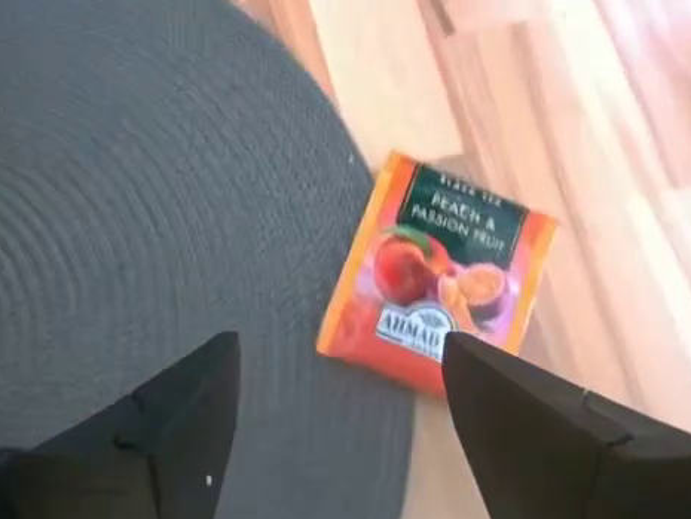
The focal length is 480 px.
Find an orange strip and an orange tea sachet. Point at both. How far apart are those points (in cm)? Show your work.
Orange strip: pixel (398, 162), depth: about 17.2 cm
Orange tea sachet: pixel (442, 272), depth: about 16.2 cm
Gap in the image plane: about 4.1 cm
Depth gap = 17.2 - 16.2 = 1.0 cm
Straight-line distance = sqrt(gap in the image plane^2 + depth gap^2) = sqrt(4.1^2 + 1.0^2) = 4.2 cm
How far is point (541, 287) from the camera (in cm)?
16.6
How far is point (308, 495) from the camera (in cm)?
14.9
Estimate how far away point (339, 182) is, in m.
0.17
